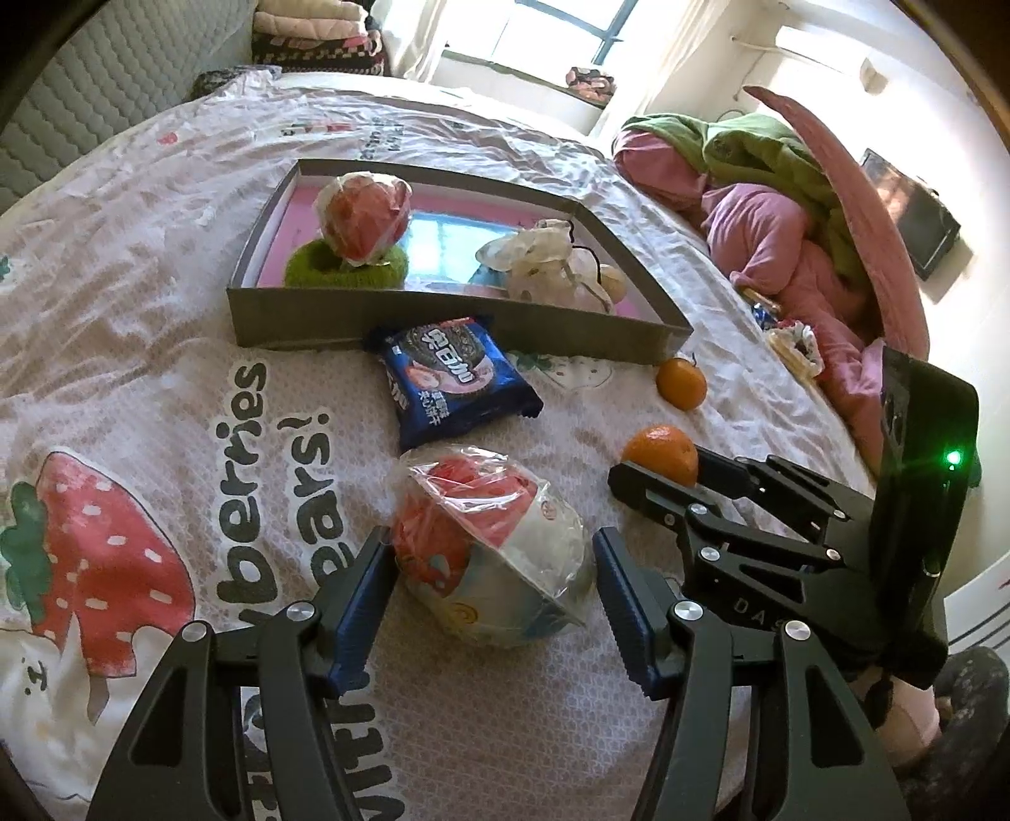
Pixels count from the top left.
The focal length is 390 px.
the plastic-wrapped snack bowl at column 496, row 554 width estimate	5.6 cm
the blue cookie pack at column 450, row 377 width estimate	5.5 cm
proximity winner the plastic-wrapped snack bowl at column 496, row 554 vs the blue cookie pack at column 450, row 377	the plastic-wrapped snack bowl
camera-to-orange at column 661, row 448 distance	17.5 cm
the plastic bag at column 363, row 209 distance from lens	16.8 cm
